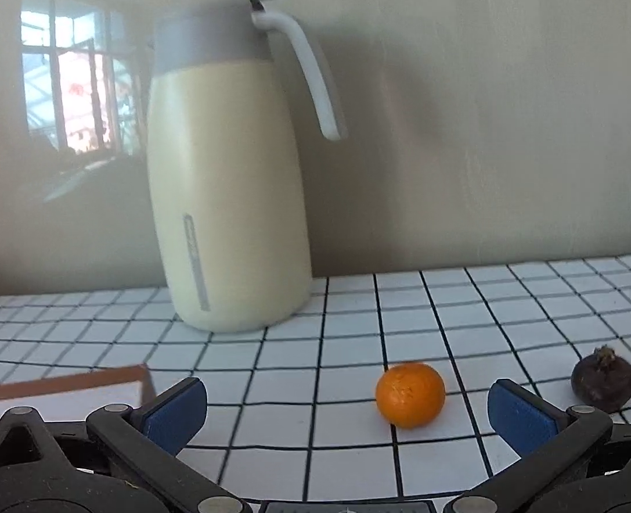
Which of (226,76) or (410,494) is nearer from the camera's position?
(410,494)

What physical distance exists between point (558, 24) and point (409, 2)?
6.66 inches

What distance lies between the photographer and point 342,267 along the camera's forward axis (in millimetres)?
481

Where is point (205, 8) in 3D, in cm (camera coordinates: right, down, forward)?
(-8.6, -18.9, 28.5)

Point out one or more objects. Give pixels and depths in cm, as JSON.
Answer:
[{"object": "brown-rimmed white tray", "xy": [18, 391], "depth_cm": 22.0}, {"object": "small orange", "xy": [410, 395], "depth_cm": 22.2}, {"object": "dark round fruit", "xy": [602, 386], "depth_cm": 20.5}, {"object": "cream thermos jug", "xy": [227, 179], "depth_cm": 32.0}]

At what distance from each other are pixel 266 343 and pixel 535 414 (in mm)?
263

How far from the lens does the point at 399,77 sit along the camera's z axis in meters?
0.413

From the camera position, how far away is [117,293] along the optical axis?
46.5 cm

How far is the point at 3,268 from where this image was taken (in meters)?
0.528

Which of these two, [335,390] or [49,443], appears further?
[335,390]

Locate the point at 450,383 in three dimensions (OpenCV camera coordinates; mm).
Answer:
(87, 83, 265)

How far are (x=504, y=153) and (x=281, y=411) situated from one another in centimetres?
34.9

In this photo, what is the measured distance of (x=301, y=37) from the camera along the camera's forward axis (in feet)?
0.970

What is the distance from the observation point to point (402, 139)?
0.433 metres

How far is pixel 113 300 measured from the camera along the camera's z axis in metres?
0.448

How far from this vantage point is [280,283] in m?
0.358

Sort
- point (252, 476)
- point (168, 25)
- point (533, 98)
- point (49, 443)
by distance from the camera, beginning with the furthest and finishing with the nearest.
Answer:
1. point (533, 98)
2. point (168, 25)
3. point (252, 476)
4. point (49, 443)

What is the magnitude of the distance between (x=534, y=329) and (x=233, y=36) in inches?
12.88
